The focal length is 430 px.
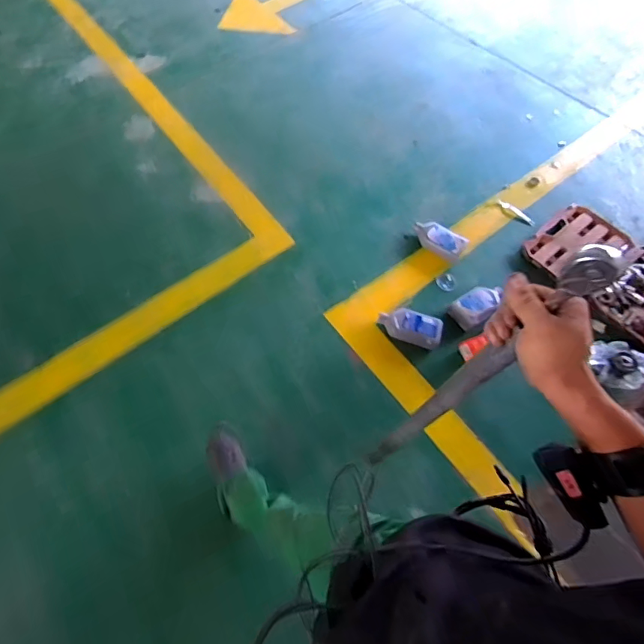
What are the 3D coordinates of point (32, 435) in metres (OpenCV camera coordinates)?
(-0.916, 0.359, 1.299)

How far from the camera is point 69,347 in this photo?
1.371 metres

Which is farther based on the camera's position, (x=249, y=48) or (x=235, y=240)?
(x=249, y=48)

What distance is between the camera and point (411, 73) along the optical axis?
6.902ft

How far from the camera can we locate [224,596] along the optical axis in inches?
51.00

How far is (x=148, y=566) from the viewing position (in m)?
1.300

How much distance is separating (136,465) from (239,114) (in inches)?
65.51

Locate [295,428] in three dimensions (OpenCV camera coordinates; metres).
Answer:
(-0.099, 0.331, 1.439)

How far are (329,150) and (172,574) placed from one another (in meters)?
1.690

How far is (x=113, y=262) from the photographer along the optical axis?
1.542 metres

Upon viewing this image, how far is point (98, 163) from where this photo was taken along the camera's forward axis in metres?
1.719

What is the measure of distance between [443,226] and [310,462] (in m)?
1.057

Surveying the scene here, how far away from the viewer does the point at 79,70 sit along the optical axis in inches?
76.25

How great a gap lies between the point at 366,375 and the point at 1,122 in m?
2.008

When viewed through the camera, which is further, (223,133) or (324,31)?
(324,31)

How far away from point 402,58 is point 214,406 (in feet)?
6.363

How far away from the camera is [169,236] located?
1646 mm

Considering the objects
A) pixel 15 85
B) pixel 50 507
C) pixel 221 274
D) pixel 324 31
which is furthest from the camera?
pixel 324 31

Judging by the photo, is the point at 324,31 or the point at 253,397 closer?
the point at 253,397

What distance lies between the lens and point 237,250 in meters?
1.694

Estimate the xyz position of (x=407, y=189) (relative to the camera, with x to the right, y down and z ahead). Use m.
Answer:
(0.357, -0.583, 1.896)

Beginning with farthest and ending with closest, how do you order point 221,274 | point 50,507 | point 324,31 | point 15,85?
point 324,31
point 15,85
point 221,274
point 50,507

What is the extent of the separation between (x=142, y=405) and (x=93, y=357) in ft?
0.932
